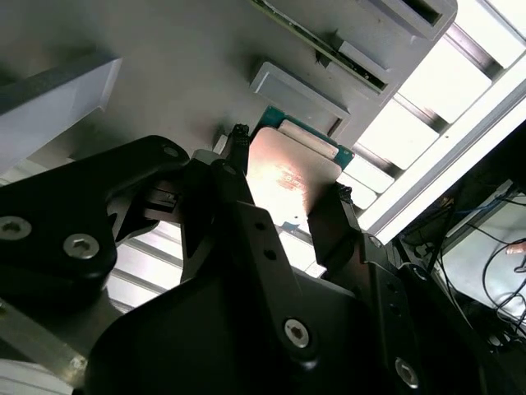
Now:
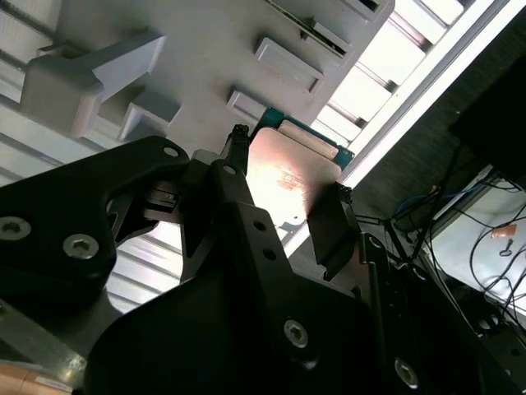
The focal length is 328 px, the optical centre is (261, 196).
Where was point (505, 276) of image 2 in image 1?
[519, 293]
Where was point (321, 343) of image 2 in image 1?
on the gripper
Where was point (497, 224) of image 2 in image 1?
[513, 240]
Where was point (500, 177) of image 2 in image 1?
[519, 192]
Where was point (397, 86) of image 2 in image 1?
[448, 125]
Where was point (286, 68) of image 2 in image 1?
[295, 104]
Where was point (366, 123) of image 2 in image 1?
[402, 171]
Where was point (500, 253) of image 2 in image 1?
[515, 270]
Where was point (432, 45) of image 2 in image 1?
[503, 70]
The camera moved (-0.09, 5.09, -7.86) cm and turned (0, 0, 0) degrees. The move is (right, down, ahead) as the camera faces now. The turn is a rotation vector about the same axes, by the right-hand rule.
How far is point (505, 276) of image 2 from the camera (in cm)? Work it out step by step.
Match in image 1: (519, 293)
Lens distortion: small
Corrected for the turn = (519, 293) rotated by (0, 0, 0) degrees = (519, 293)
Parallax in y = 293 - 276 = 17 px
Pixels from centre = 293 - 196 = 97 px
Depth = (focal length * move down - pixels from centre * move ahead) / parallax = (328 * 5.09 - 97 * (-7.86)) / 17 = (1669.52 - (-762.42)) / 17 = 2431.94 / 17 = 143.1 cm
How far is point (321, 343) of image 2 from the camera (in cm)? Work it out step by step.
Match in image 1: it moves with the camera, so can't triangulate
Depth by eye: about 6.3 cm
